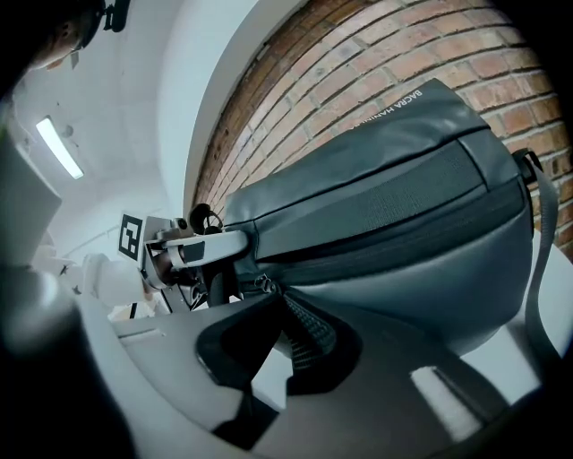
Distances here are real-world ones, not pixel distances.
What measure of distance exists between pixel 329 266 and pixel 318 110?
367mm

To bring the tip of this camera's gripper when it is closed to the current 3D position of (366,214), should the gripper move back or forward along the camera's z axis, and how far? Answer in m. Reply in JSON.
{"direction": "back", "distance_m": 0.023}

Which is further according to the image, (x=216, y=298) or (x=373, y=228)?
(x=216, y=298)

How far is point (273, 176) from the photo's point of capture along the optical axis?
159 mm

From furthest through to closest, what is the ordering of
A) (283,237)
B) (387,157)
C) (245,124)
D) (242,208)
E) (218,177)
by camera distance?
(218,177) > (245,124) > (242,208) > (283,237) > (387,157)

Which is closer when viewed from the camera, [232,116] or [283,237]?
[283,237]

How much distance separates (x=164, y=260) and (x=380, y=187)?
230 mm

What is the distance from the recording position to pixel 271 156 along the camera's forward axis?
42.6 cm

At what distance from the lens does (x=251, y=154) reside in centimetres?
48.4

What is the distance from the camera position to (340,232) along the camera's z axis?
0.109 m

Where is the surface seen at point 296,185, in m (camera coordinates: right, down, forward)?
(0.010, -0.042, 0.130)

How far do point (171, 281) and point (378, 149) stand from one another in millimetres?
259

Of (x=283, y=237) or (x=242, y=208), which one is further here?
(x=242, y=208)

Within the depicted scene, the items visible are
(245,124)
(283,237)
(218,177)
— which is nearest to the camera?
(283,237)

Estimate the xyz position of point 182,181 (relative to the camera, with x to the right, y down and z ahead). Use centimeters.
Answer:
(-77.1, -34.3, 82.8)

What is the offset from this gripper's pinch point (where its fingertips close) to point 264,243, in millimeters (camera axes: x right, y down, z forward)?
(-17, -36, 37)

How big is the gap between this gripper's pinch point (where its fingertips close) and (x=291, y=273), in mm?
23

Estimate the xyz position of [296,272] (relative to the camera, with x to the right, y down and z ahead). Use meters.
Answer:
(0.010, 0.041, 0.122)

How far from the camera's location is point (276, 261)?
13.3cm

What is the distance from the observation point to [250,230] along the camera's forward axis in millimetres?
156

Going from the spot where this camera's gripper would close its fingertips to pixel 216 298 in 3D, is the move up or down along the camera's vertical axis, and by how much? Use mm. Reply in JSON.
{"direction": "down", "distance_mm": 33}

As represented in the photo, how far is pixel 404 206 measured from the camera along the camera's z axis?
0.222 feet

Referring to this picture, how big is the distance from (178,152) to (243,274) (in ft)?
3.293

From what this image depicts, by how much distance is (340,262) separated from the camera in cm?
10.9

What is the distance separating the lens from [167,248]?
0.432 ft

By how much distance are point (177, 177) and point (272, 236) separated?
1226 mm

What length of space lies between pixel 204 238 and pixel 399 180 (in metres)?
0.181
